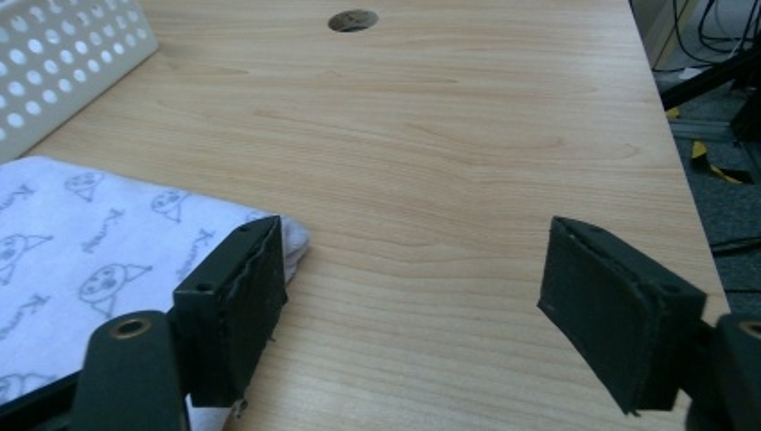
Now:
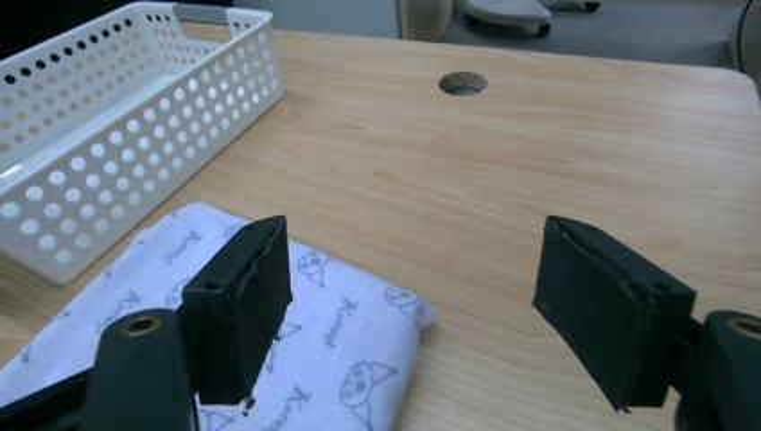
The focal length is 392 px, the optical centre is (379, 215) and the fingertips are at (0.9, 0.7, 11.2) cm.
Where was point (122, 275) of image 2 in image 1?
out of view
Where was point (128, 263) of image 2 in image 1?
out of view
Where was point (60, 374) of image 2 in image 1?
out of view
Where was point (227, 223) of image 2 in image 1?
[70, 174]
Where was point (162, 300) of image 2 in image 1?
out of view
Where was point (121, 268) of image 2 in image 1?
out of view
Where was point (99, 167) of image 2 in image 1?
out of view
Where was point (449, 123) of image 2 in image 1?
[337, 58]
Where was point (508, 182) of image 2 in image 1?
[396, 105]
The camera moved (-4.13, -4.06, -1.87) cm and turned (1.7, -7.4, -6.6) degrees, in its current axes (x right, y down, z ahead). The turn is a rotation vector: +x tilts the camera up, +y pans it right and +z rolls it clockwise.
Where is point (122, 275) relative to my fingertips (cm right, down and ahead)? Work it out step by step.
In image 1: out of view, so can't triangulate
Depth by eye ≈ 22.6 cm
Right of the camera ≈ -15.0 cm
Down from the camera ≈ 3.5 cm
From the fingertips = (right, down, depth) − fingertips = (-15.0, 3.5, 22.6) − (0.9, 0.7, 11.2) = (-15.9, 2.8, 11.4) cm
Between the fingers? no
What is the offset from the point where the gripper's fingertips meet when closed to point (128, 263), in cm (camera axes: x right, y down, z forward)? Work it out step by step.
In image 1: out of view, so can't triangulate
Depth by eye ≈ 23.1 cm
Right of the camera ≈ -15.0 cm
Down from the camera ≈ 2.9 cm
From the fingertips = (right, down, depth) − fingertips = (-15.0, 2.9, 23.1) − (0.9, 0.7, 11.2) = (-15.9, 2.2, 11.9) cm
Between the fingers? no
